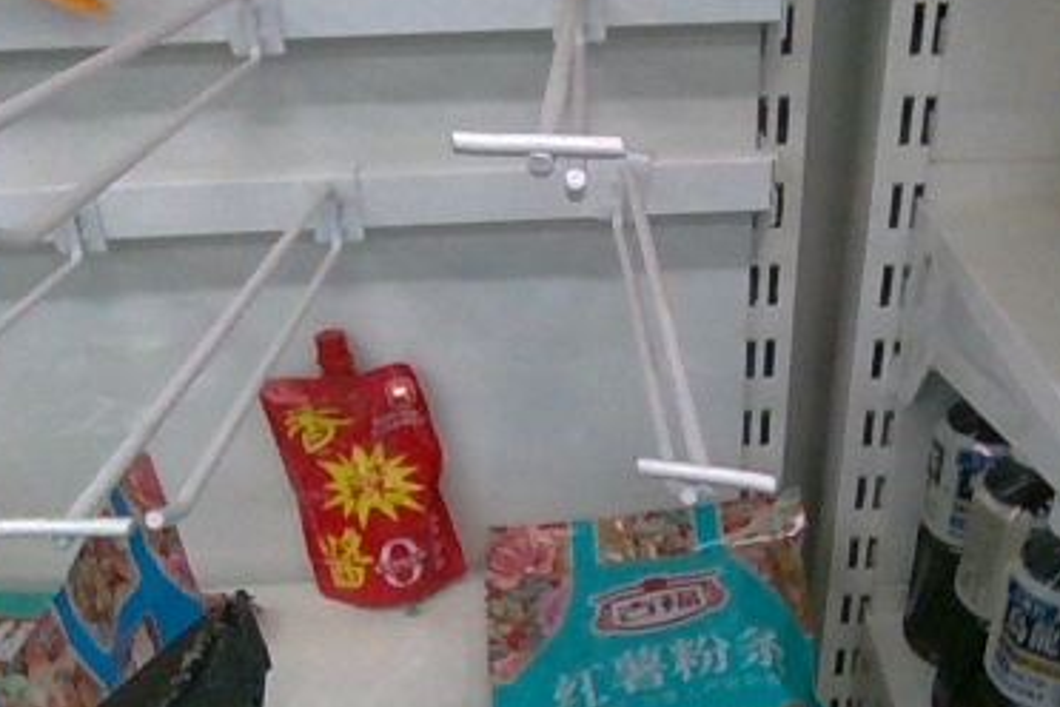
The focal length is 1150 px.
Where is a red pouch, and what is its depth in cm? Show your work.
Pixel: (354, 429)
Edges: (294, 488), (438, 444)
Apparent size = √((438 - 294)² + (488 - 444)²) = 151 px
Actual size ≈ 9.0 cm
Depth = focal length × actual size / apparent size = 1150 × 9.0 / 151 = 68.5 cm
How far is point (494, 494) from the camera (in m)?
0.71
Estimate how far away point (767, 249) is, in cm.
65.5
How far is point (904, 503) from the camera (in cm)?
73.7
